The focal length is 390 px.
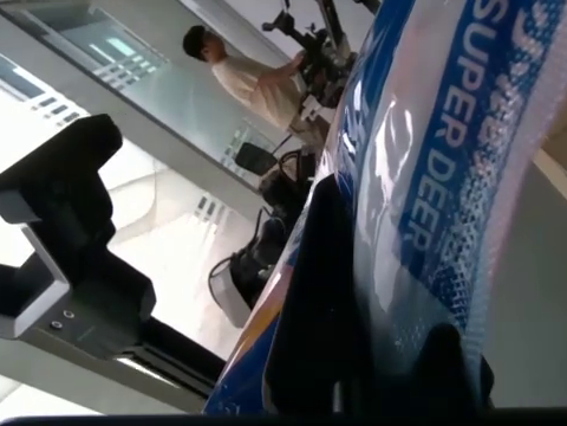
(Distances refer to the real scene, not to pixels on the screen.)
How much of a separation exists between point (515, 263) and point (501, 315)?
0.727ft

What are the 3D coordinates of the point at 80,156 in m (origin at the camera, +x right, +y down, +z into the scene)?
(-0.125, -0.035, 0.250)

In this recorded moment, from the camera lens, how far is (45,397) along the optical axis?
135.4 centimetres

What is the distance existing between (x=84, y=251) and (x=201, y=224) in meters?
2.42

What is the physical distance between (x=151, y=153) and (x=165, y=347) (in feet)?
8.16

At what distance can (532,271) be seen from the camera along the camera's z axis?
1.37m

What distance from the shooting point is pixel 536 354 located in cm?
118.5

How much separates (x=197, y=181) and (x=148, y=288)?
8.192 ft

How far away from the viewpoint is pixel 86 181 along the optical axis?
250 mm

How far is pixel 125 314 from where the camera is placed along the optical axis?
30.9cm

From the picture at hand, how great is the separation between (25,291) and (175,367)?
0.13 metres

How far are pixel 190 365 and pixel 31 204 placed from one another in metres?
0.20

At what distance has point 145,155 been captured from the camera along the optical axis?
8.776 ft

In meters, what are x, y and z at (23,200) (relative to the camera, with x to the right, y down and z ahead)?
(-0.134, -0.006, 0.210)

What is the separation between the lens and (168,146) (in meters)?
2.63

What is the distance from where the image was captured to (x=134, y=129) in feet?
8.45

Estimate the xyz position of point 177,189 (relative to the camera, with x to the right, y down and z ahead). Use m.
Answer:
(-0.710, -0.160, 2.702)

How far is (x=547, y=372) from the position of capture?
1.13 metres
